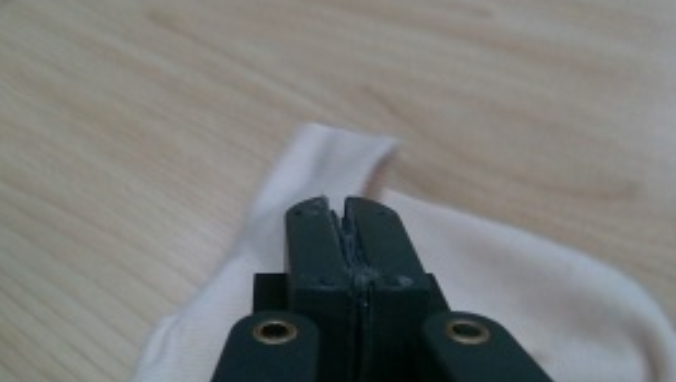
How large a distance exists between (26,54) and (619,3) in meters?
0.262

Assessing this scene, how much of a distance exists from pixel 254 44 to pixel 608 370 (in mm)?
181

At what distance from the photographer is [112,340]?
0.549 feet

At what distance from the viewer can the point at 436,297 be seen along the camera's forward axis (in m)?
0.086

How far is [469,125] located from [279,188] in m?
0.070

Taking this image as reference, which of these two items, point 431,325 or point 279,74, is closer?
point 431,325

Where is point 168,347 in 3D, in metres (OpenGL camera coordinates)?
(-0.051, -0.047, -0.160)

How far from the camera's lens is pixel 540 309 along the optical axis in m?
0.154

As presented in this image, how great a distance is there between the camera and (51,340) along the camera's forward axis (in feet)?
0.556

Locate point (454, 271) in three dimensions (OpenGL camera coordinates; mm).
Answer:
(34, -24, -167)

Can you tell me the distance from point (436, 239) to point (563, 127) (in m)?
0.061

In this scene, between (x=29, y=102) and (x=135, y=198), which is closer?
(x=135, y=198)

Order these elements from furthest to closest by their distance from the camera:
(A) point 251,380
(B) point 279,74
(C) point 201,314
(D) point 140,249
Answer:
1. (B) point 279,74
2. (D) point 140,249
3. (C) point 201,314
4. (A) point 251,380

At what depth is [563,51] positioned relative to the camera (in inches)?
8.35

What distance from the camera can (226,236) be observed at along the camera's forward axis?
0.607 ft

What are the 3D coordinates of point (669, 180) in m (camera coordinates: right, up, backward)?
(0.101, 0.003, -0.176)

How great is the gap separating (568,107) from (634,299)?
73 mm

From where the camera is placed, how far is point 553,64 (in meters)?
0.210

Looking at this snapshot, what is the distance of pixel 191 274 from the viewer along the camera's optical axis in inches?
7.01

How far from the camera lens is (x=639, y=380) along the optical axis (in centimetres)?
13.1

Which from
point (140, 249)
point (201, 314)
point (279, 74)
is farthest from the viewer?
point (279, 74)

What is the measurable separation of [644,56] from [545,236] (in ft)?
0.276
